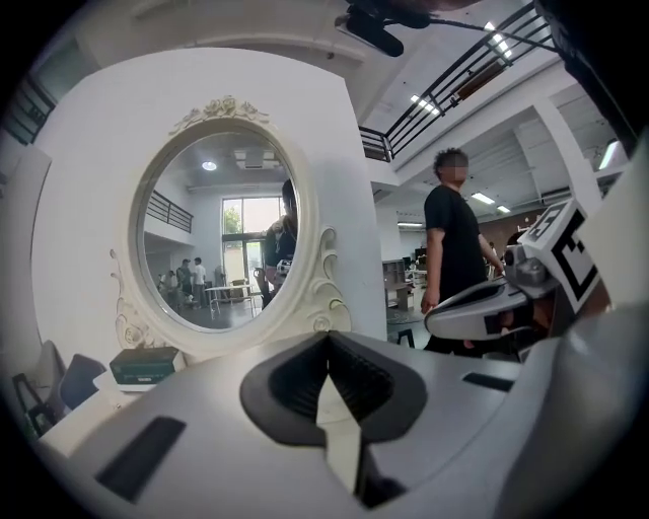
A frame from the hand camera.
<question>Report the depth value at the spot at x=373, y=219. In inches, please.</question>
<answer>Looks like 18.4 in.</answer>
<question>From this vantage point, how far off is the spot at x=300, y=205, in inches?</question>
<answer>It's roughly 13.7 in from the lens.</answer>
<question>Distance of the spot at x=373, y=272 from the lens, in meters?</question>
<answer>Somewhere near 0.453 m.</answer>
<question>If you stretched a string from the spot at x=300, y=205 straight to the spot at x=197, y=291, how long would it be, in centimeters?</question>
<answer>It comes to 33.1 cm.</answer>
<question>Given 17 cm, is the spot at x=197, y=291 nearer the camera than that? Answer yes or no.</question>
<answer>No.</answer>
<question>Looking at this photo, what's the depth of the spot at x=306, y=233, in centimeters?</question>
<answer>About 34.5 cm from the camera.</answer>
